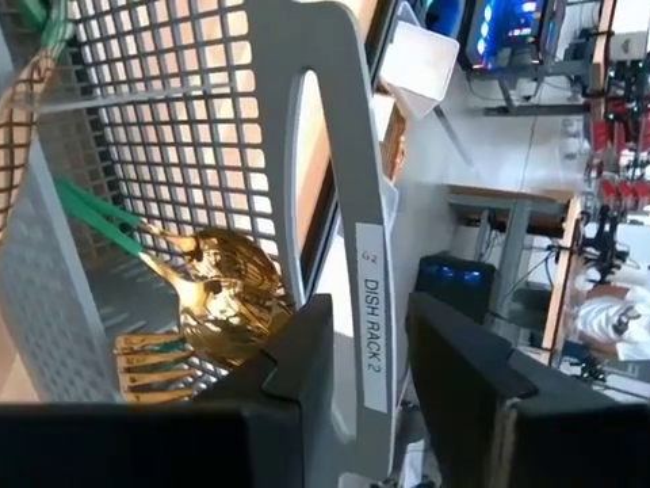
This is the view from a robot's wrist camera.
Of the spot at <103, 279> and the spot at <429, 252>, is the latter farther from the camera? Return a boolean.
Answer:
true
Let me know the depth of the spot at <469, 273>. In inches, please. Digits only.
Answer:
111.7
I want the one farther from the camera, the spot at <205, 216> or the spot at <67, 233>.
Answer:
spot at <205, 216>
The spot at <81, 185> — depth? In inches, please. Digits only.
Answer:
10.4
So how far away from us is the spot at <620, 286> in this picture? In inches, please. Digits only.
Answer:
116.6
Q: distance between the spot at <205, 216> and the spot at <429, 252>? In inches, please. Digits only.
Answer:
114.7
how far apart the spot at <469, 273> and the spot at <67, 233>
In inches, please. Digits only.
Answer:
113.3
